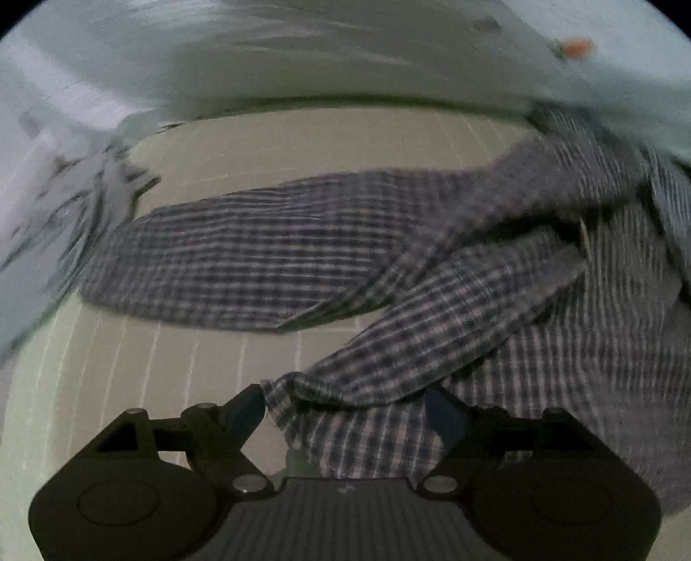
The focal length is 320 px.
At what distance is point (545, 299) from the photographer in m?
0.192

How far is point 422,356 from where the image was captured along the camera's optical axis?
0.593ft

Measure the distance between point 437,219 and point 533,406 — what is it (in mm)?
151

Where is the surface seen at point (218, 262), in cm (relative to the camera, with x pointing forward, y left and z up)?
(23.1, 10.0, 3.9)

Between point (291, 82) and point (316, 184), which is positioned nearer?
point (316, 184)

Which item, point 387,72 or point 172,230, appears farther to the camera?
point 387,72

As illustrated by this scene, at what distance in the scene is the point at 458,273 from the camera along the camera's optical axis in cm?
20.4

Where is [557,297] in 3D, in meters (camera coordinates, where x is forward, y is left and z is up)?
(0.196, -0.151, 0.011)

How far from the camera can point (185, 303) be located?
8.66 inches

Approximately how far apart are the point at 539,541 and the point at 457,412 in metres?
0.067

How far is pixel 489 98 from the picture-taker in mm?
340

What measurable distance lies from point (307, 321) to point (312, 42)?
0.350 meters

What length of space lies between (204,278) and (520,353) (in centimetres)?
23.1

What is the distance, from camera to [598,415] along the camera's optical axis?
0.154 meters

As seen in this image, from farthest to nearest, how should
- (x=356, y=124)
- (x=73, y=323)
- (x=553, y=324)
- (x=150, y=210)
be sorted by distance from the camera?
1. (x=356, y=124)
2. (x=150, y=210)
3. (x=73, y=323)
4. (x=553, y=324)

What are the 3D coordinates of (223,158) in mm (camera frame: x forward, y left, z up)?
(332, 149, 185)

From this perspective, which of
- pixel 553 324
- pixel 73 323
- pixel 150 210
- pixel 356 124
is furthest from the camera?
pixel 356 124

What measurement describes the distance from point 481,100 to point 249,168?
1.072 ft

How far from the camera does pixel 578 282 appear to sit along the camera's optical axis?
201mm

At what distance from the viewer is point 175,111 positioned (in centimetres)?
38.4

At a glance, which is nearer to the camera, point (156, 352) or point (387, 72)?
point (156, 352)

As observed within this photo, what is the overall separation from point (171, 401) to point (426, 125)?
40.7cm

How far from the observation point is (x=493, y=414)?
3.64 inches
